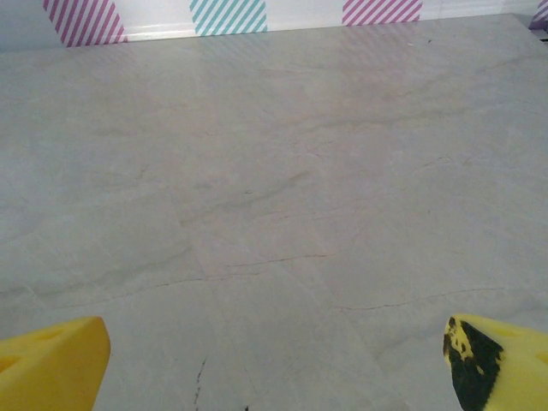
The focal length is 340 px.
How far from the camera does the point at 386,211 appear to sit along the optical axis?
0.698 ft

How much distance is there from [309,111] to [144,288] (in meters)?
0.193

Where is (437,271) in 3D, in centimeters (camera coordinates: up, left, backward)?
(-3.5, -9.2, -18.4)

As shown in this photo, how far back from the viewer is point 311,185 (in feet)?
0.766

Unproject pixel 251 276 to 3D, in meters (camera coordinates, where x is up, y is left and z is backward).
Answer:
(-0.039, 0.011, -0.191)

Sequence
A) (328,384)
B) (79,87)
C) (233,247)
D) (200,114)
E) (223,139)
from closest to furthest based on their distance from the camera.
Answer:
(328,384)
(233,247)
(223,139)
(200,114)
(79,87)

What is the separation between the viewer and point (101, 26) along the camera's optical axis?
0.406 meters

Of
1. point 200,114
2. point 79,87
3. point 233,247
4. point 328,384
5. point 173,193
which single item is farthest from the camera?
point 79,87

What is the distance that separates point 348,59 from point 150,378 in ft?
1.071

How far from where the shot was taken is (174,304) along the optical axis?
0.603 ft

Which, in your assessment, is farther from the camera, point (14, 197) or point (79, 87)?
point (79, 87)

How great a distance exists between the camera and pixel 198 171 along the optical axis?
25.2 centimetres

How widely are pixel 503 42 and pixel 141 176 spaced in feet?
1.230

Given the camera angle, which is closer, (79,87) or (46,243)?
(46,243)

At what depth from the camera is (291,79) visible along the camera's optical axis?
1.072 ft

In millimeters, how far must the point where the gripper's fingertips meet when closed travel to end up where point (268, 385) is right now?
77

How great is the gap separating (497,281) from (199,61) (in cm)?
34.1

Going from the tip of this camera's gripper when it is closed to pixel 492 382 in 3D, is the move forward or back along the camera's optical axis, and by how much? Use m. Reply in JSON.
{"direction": "back", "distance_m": 0.019}

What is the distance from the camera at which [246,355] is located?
0.163 meters

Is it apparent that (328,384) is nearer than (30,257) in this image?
Yes

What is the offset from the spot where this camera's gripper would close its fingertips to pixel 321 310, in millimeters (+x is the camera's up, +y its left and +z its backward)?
(-19, -25, -82)

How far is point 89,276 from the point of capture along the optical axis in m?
0.200

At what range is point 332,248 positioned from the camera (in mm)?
199

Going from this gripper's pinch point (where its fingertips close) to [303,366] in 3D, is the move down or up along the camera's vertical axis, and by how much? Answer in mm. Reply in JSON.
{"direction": "down", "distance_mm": 40}

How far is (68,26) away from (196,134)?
27.7cm

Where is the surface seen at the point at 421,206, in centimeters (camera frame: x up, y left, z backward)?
(0.0, -9.6, -21.3)

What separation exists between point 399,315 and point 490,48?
312mm
